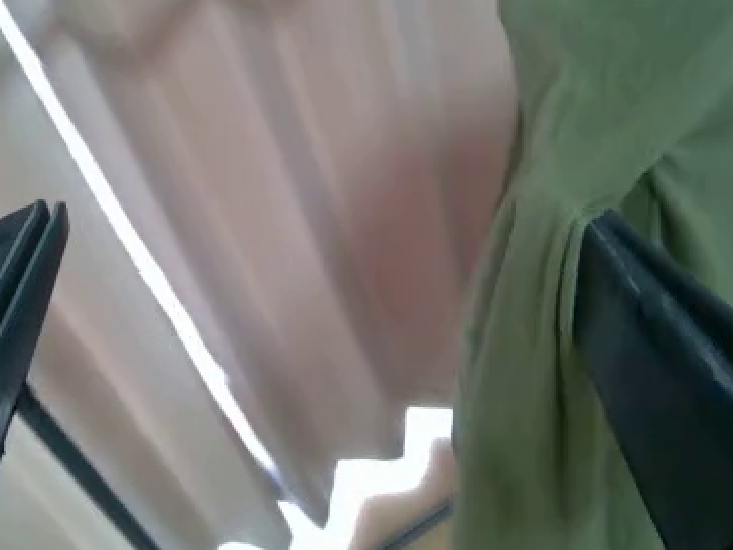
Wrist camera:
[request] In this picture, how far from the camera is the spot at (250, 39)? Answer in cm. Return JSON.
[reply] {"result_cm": 65.7}
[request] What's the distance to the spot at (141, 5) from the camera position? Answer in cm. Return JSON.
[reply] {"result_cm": 60.3}
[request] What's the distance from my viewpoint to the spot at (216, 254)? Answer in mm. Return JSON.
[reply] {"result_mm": 799}
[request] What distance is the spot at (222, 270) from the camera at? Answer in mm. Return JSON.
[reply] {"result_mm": 814}
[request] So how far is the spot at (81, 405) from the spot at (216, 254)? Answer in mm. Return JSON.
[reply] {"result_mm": 275}
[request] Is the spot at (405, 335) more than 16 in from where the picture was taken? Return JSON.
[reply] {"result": true}
